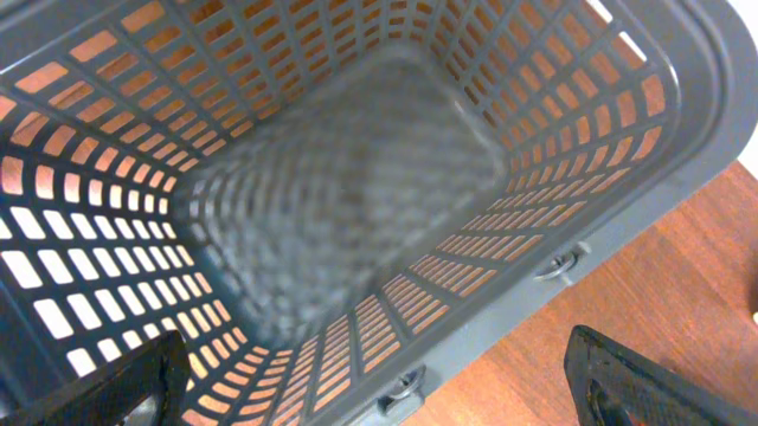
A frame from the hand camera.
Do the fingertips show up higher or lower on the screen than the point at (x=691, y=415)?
Higher.
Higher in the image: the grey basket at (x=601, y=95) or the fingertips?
The grey basket at (x=601, y=95).
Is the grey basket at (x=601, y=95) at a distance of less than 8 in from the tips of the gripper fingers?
No.
